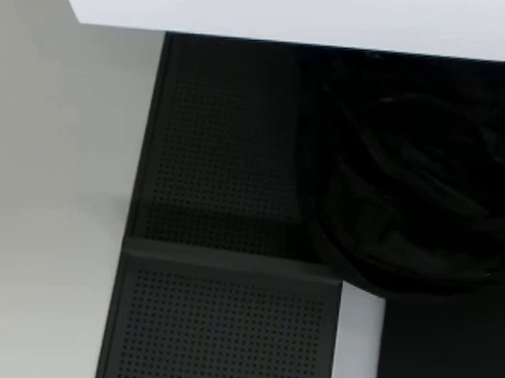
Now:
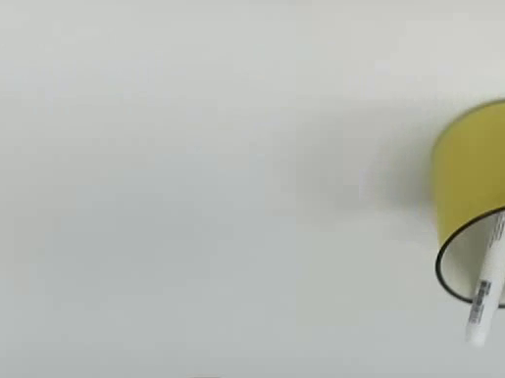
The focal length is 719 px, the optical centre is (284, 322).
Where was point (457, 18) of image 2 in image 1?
out of view
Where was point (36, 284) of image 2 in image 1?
out of view
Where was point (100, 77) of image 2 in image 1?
out of view
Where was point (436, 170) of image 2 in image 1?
out of view
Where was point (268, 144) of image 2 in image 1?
out of view
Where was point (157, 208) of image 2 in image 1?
out of view
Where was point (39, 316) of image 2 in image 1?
out of view
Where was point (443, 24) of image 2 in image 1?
out of view
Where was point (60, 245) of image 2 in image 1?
out of view
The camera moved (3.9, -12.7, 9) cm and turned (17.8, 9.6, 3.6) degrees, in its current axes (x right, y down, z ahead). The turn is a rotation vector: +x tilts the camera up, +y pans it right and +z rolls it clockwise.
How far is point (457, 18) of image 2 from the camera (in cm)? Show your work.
In image 1: out of view, so can't triangulate
Depth ≈ 36.9 cm
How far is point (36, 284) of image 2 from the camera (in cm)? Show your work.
In image 1: out of view, so can't triangulate
Depth ≈ 57.0 cm
